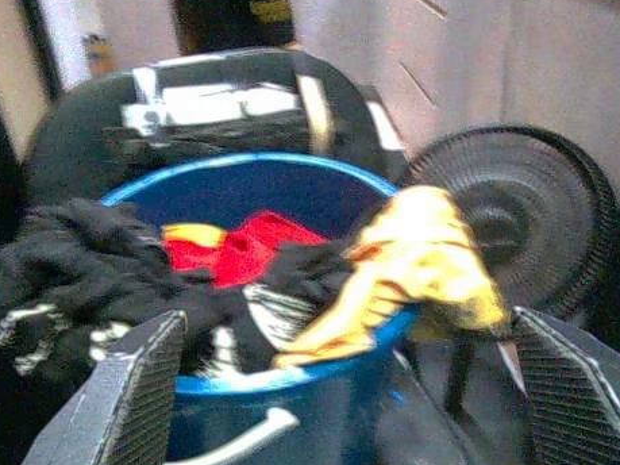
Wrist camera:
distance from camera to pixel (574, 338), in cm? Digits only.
9.3
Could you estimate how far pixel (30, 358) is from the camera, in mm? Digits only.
323
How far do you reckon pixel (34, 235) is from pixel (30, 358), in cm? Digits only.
7.9
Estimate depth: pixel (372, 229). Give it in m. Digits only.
0.416
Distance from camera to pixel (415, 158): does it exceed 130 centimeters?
No.
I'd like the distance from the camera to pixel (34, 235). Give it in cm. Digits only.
34.6
